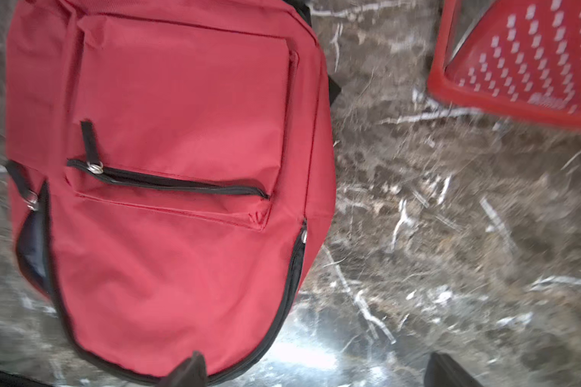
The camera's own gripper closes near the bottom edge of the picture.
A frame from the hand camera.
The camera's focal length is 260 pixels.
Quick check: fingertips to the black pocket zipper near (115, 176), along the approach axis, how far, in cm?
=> 21.4 cm
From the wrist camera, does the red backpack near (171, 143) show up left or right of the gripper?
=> left
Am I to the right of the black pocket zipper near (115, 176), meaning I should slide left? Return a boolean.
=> true
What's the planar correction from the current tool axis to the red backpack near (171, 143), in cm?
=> left 16.3 cm, up 3.5 cm
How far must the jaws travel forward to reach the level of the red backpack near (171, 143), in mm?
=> 227 mm
